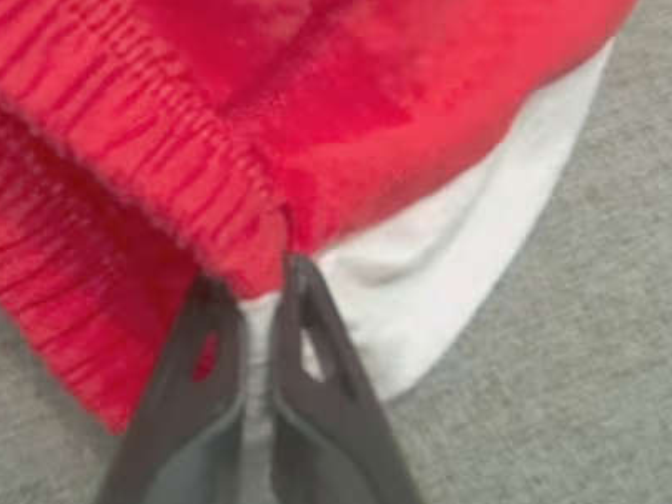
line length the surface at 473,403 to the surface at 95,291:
0.059 metres
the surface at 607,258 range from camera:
0.146 metres
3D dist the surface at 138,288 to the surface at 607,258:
0.082 metres
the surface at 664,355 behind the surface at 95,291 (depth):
0.033 metres
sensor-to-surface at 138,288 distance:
0.107 metres
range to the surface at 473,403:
0.126 metres
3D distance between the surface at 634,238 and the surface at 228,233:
0.082 metres
